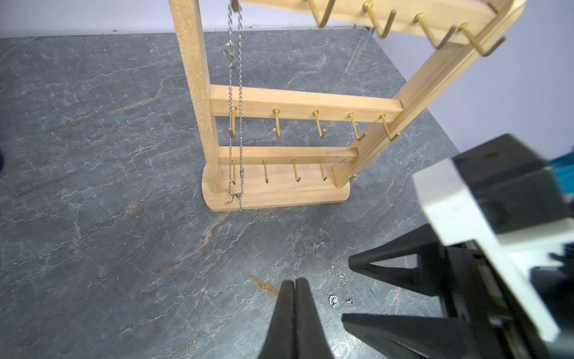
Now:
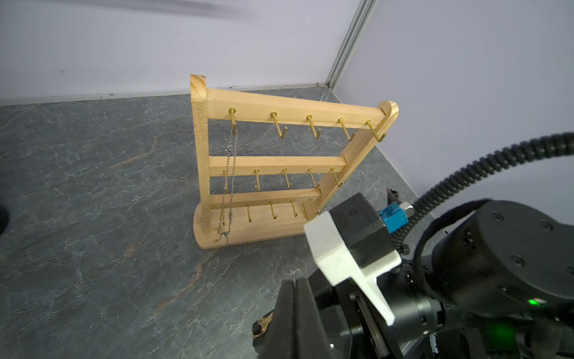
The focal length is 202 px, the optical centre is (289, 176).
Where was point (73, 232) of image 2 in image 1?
[70, 181]
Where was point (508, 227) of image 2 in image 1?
moved
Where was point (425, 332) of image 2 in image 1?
moved
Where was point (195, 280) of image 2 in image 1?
[204, 245]
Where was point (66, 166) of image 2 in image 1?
[63, 108]
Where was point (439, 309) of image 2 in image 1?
moved
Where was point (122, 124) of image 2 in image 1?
[125, 63]
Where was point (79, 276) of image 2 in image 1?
[77, 230]
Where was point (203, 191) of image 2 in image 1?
[204, 135]
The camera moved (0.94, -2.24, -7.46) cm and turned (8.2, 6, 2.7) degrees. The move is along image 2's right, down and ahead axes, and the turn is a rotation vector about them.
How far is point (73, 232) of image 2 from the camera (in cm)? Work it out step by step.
Same point in image 1: (70, 181)
Lens distortion: small
Without the rotation = (70, 181) rotated by (-8.2, -6, -2.7) degrees = (14, 226)
Parallax in x = 14 - 73 = -59 px
Pixels from centre = 14 - 289 = -275 px
Depth = (focal length · move right - pixels from centre · move ahead) / parallax = (202 · 0.94 - (-275) · (-7.46)) / (-59) = (189.88 - 2051.5) / (-59) = -1861.62 / (-59) = 31.6 cm
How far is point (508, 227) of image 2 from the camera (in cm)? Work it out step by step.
Same point in image 1: it moved, so can't triangulate
Depth by eye ≈ 11.9 cm
